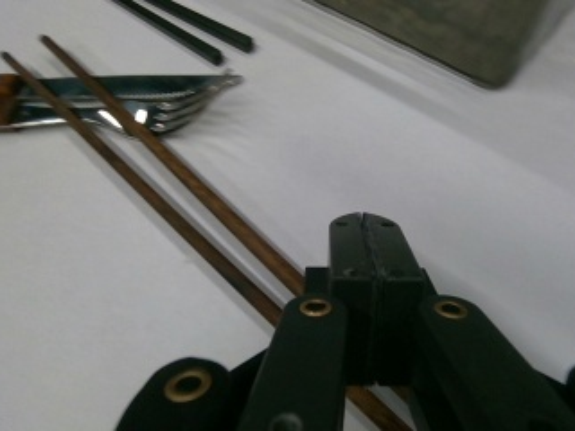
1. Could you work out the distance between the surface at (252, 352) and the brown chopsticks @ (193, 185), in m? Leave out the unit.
0.070
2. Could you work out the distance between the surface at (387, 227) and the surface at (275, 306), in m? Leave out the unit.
0.056
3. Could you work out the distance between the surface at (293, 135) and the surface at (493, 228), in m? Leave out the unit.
0.088
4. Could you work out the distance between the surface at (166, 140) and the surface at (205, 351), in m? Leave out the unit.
0.094
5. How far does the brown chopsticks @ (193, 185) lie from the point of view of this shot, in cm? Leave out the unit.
16.0
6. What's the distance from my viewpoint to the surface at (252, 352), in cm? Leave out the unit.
12.6
